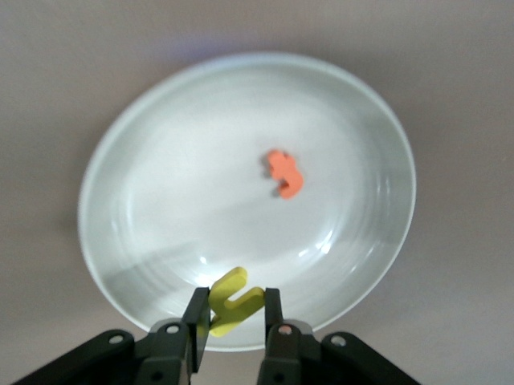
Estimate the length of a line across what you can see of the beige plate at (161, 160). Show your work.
Real size ≈ 19.1 cm
Edges: (80, 191), (415, 192)
Size in pixels = √((415 - 80)² + (192 - 191)²) = 335 px
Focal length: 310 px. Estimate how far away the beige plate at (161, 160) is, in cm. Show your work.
Distance = focal length × real size / size in pixels = 310 × 19.1 / 335 = 17.7 cm
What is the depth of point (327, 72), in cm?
15.3
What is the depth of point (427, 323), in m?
0.301
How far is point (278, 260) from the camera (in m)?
0.223
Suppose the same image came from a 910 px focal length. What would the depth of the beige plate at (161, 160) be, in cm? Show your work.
Distance = focal length × real size / size in pixels = 910 × 19.1 / 335 = 51.9 cm
